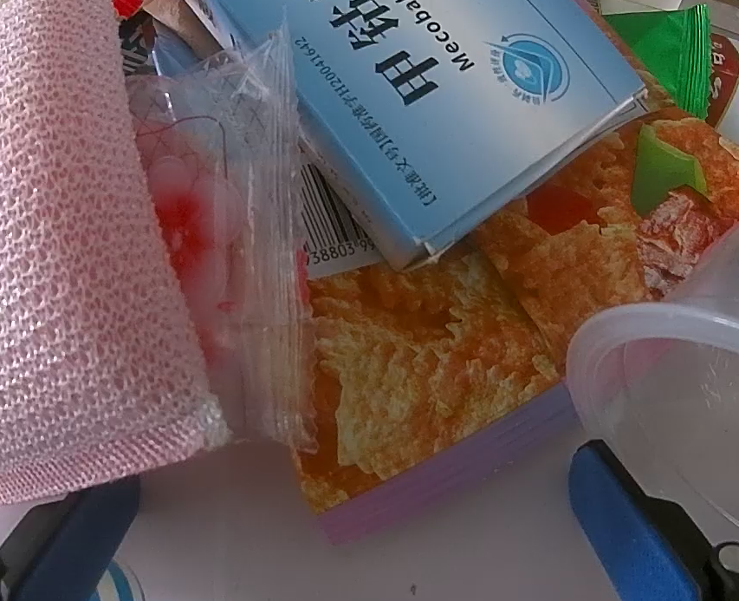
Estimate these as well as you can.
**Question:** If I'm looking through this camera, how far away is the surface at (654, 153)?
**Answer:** 0.13 metres

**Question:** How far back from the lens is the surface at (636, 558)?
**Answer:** 0.07 metres

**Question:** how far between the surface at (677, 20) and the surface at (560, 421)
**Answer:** 0.14 metres

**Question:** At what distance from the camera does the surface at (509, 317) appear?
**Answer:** 0.12 metres

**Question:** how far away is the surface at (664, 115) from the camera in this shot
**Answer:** 0.13 metres

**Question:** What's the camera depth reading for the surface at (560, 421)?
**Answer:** 0.12 metres

